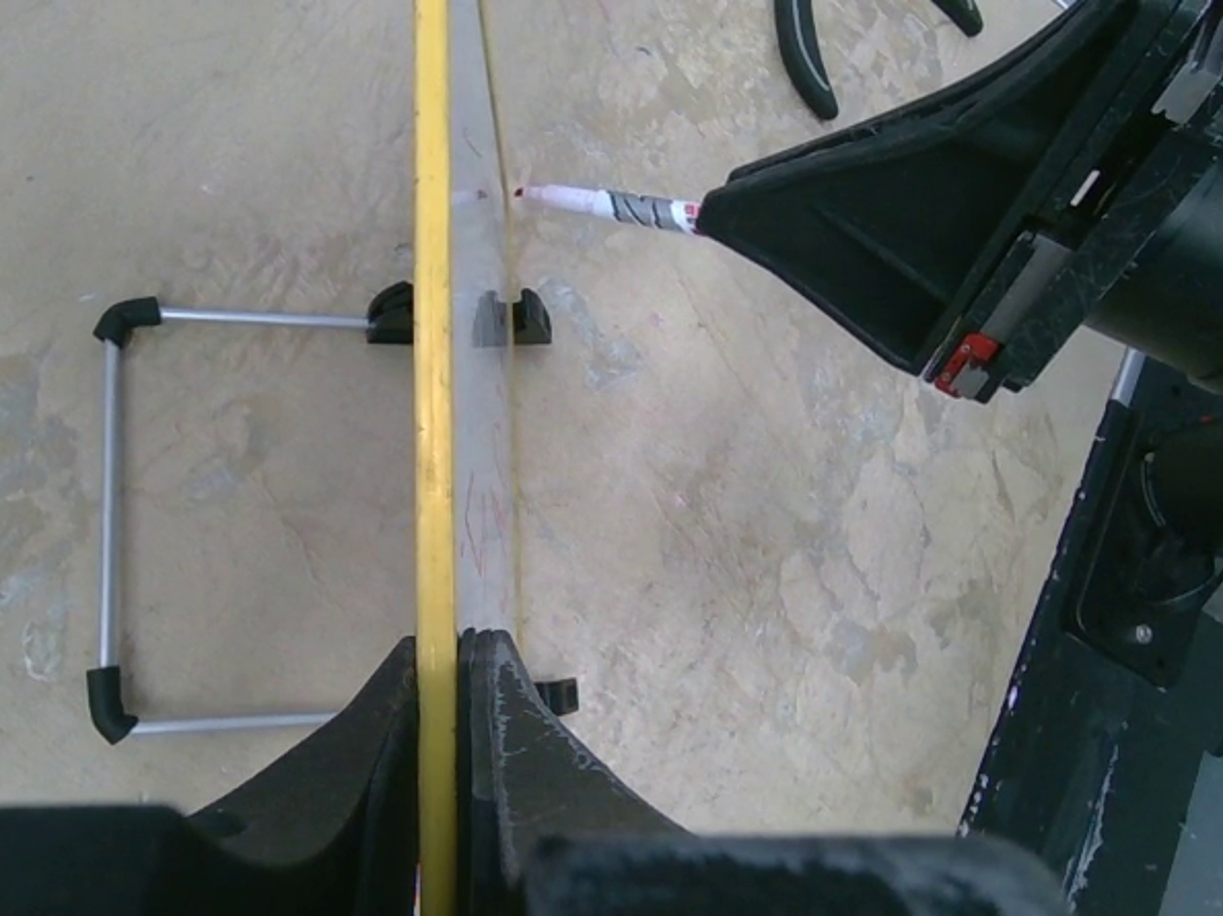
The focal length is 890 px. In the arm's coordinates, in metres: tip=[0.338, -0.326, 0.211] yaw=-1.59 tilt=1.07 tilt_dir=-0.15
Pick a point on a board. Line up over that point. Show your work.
Board: pixel (437, 309)
Going straight down, the gripper lands at: (356, 673)
Offset right in the picture: about -0.010 m (as if seen from straight overhead; perspective puts the point's pixel right of the landing spot)
Offset up in the picture: about 0.048 m
Picture right, in the arm's axes = (cos(yaw), sin(yaw)) = (cos(-1.59), sin(-1.59)) = (-0.019, -1.000)
Picture up, in the arm's axes = (-sin(yaw), cos(yaw)) = (1.000, -0.019)
Move = offset right * picture right + offset up * picture up = -0.010 * (-0.019, -1.000) + 0.048 * (1.000, -0.019) = (0.048, 0.009) m
Target = tip + move = (0.338, -0.326) + (0.048, 0.009) = (0.386, -0.317) m
Distance to move = sqrt(0.048^2 + 0.009^2) = 0.049 m
Lined up to begin with (within 0.02 m)? 0.049 >= 0.02, so no
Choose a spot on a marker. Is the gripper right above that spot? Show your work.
Marker: pixel (606, 202)
Going straight down, the gripper lands at: (356, 673)
Offset right in the picture: about 0.066 m
Offset up in the picture: about 0.150 m
Picture right, in the arm's axes = (cos(yaw), sin(yaw)) = (cos(-1.59), sin(-1.59)) = (-0.019, -1.000)
Picture up, in the arm's axes = (-sin(yaw), cos(yaw)) = (1.000, -0.019)
Move = offset right * picture right + offset up * picture up = 0.066 * (-0.019, -1.000) + 0.150 * (1.000, -0.019) = (0.149, -0.069) m
Target = tip + move = (0.338, -0.326) + (0.149, -0.069) = (0.487, -0.395) m
Distance to move = sqrt(0.149^2 + (-0.069)^2) = 0.164 m
Lined up (within 0.02 m)? 0.164 >= 0.02, so no
